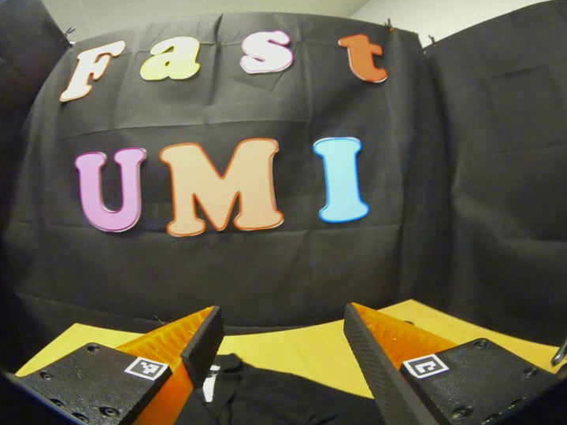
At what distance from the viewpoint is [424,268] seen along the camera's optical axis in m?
0.73

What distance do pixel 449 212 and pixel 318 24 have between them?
93.9cm

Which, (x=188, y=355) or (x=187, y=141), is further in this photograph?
(x=187, y=141)

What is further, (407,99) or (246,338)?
(407,99)

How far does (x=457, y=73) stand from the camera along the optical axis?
0.57 metres

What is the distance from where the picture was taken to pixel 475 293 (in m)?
0.59

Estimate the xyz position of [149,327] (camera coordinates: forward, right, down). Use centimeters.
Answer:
(66.1, -44.1, 44.9)

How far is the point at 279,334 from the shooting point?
59.2 centimetres

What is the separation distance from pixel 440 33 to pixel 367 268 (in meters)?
1.24

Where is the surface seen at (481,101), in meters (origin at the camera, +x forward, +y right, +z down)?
(0.545, 0.659, -0.390)

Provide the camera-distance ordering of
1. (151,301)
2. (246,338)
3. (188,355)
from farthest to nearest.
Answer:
(151,301) → (246,338) → (188,355)

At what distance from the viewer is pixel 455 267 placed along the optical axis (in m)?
0.67

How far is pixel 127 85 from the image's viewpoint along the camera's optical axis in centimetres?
63.3

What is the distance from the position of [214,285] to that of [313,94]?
736 mm

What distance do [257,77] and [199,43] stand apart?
29.5cm

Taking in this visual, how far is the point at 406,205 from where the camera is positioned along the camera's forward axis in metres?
0.71

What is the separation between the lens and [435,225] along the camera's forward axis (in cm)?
71.9

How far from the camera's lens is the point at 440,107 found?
695mm

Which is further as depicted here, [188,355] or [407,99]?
[407,99]

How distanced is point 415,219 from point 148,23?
4.456 feet

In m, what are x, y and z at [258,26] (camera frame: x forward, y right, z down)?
(0.690, -0.097, -0.794)

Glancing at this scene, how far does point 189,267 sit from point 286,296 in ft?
0.99

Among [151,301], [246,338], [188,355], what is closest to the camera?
[188,355]
